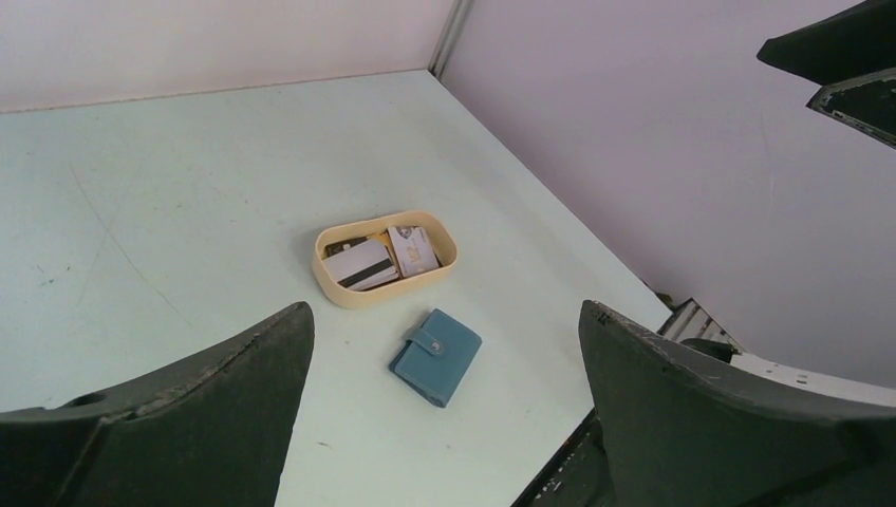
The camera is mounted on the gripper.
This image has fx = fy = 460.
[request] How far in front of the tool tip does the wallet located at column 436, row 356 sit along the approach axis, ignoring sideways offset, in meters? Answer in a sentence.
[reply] Measured along the approach axis, the fingertips are short of the wallet located at column 436, row 356 by 0.17 m.
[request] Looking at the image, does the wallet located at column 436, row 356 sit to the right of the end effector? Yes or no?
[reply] No
